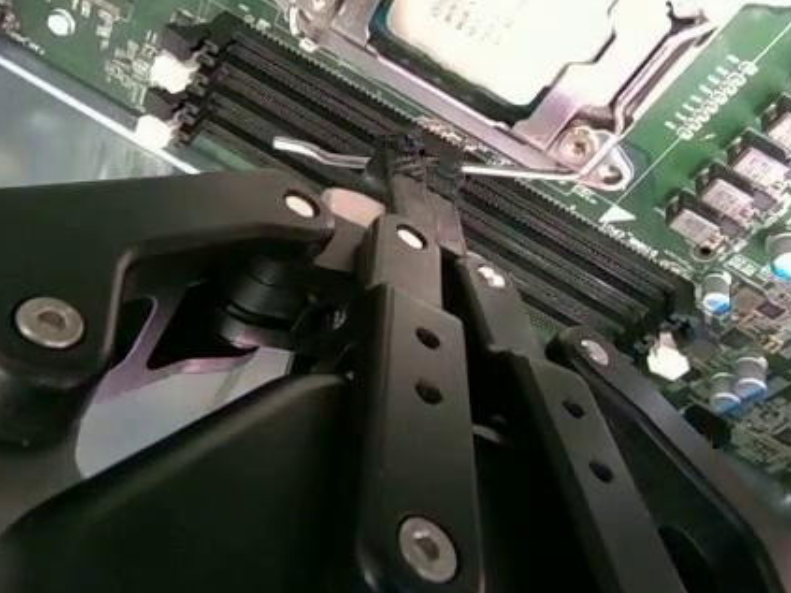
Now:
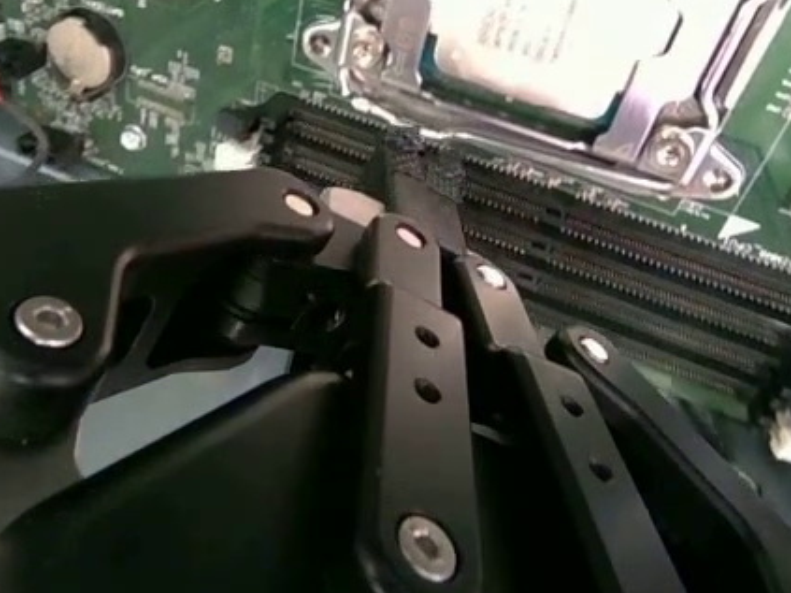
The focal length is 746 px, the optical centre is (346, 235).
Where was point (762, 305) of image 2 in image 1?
[620, 282]
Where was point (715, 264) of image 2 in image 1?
[592, 244]
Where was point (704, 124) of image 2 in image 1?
[611, 128]
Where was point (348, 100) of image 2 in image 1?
[295, 37]
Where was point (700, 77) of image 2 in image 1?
[618, 90]
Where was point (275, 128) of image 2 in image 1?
[218, 51]
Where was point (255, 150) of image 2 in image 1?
[193, 68]
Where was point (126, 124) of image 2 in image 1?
[55, 6]
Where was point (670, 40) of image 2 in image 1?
[601, 52]
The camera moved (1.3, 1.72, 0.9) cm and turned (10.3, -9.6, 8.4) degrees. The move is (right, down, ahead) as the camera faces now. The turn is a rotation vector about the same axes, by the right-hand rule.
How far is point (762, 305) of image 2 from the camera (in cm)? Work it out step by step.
Same point in image 1: (620, 282)
Lens distortion: small
With the camera's turn undone = (620, 282) rotated by (-10.3, 9.6, -8.4) degrees = (796, 374)
Disparity in y = 374 - 305 = 69 px
Pixels from centre = 374 - 235 = 139 px
Depth = (focal length * move down - pixels from centre * move ahead) / disparity = (746 * 1.72 - 139 * 0.9) / 69 = (1283.12 - 125.1) / 69 = 1158.02 / 69 = 16.8 cm
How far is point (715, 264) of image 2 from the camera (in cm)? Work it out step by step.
Same point in image 1: (592, 244)
Lens distortion: small
With the camera's turn undone = (592, 244) rotated by (-10.3, 9.6, -8.4) degrees = (754, 336)
Disparity in y = 336 - 264 = 72 px
Pixels from centre = 336 - 235 = 101 px
Depth = (focal length * move down - pixels from centre * move ahead) / disparity = (746 * 1.72 - 101 * 0.9) / 72 = (1283.12 - 90.9) / 72 = 1192.22 / 72 = 16.6 cm
